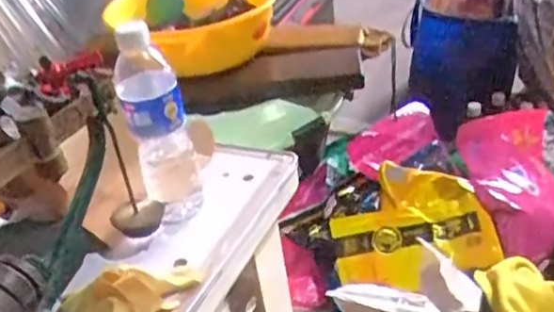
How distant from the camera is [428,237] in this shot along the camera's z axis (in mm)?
1020

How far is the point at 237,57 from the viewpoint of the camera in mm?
1034

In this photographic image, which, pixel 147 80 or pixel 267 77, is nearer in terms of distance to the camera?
pixel 147 80

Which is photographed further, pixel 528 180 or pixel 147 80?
pixel 528 180

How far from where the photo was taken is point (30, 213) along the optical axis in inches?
26.86

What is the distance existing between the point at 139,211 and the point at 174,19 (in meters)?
0.588

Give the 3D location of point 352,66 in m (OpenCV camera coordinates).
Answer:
(0.118, -0.140, 0.944)

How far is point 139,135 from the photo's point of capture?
639 mm

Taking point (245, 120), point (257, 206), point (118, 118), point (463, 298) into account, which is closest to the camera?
point (118, 118)

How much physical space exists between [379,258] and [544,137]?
0.409m

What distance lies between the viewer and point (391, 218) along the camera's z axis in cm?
104.3

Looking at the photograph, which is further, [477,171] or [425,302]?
[477,171]

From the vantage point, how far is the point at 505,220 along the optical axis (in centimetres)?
102.0

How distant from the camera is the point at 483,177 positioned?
1.053 metres

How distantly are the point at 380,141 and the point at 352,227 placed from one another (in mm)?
186

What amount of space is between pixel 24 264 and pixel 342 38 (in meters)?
0.669

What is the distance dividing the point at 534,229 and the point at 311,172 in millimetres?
412

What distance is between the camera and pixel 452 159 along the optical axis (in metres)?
1.132

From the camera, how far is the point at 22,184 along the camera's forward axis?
66.9 centimetres

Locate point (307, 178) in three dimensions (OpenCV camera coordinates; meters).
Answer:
(0.055, 0.041, 1.091)

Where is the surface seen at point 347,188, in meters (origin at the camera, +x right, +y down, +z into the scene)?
(0.131, 0.061, 1.111)

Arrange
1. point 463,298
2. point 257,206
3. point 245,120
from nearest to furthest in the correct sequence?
point 257,206 → point 463,298 → point 245,120

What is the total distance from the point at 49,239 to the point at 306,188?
49.6cm
